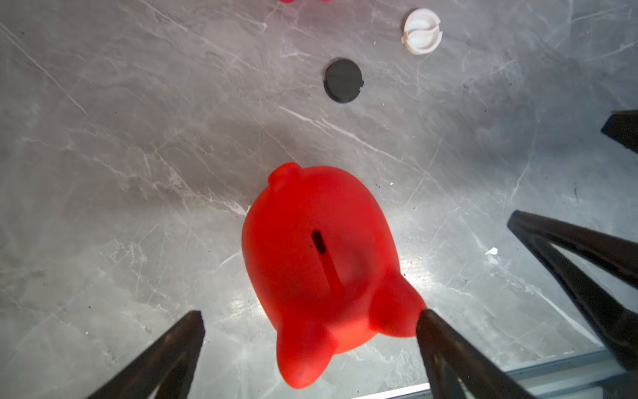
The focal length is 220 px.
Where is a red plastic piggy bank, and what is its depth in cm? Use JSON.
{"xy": [335, 294], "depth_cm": 11.2}
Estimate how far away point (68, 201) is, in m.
0.194
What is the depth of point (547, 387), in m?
0.249
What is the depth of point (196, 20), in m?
0.191
